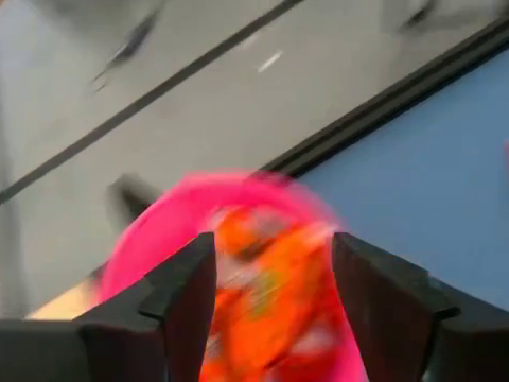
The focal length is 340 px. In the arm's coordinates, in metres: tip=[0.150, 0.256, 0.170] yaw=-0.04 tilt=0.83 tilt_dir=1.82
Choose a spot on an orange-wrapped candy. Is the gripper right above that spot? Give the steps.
Orange-wrapped candy: pixel (267, 287)
Where the gripper would land: (305, 289)
Offset right in the picture ~ -0.019 m
Offset up in the picture ~ 0.002 m
Picture right, in the arm's axes = (cos(yaw), sin(yaw)) = (cos(-0.04), sin(-0.04)) = (0.999, -0.040)
Picture up, in the arm's axes = (-sin(yaw), cos(yaw)) = (0.040, 0.999)
Move = offset right * picture right + offset up * picture up = -0.019 * (0.999, -0.040) + 0.002 * (0.040, 0.999) = (-0.019, 0.003) m
Target = tip + move = (0.150, 0.256) + (-0.019, 0.003) = (0.131, 0.259) m
Distance to move = sqrt((-0.019)**2 + 0.003**2) = 0.019 m
Lined up (within 0.02 m)? 0.019 < 0.02, so yes
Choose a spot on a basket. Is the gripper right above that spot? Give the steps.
Basket: pixel (151, 227)
Where the gripper would land: (305, 289)
Offset right in the picture ~ -0.090 m
Offset up in the picture ~ 0.040 m
Picture right, in the arm's axes = (cos(yaw), sin(yaw)) = (cos(-0.04), sin(-0.04)) = (0.999, -0.040)
Picture up, in the arm's axes = (-sin(yaw), cos(yaw)) = (0.040, 0.999)
Move = offset right * picture right + offset up * picture up = -0.090 * (0.999, -0.040) + 0.040 * (0.040, 0.999) = (-0.088, 0.044) m
Target = tip + move = (0.150, 0.256) + (-0.088, 0.044) = (0.062, 0.300) m
Distance to move = sqrt((-0.088)**2 + 0.044**2) = 0.098 m
Lined up (within 0.02 m)? 0.098 >= 0.02, so no
